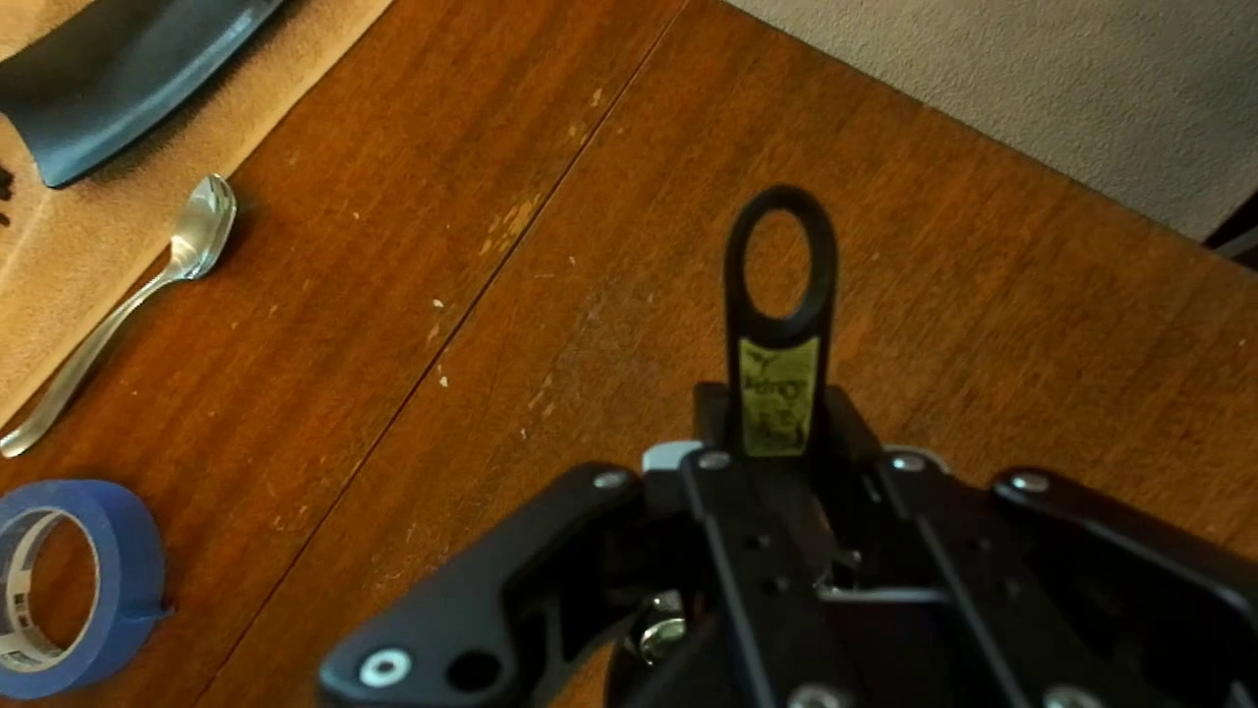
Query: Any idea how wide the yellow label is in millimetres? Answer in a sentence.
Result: That'd be about 15 mm.
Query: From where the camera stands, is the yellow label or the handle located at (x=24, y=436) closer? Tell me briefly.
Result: Looks like the yellow label.
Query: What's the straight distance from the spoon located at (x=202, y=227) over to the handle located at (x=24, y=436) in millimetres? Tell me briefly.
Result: Around 165 mm.
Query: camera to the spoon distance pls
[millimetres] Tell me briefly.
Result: 383 mm, roughly.
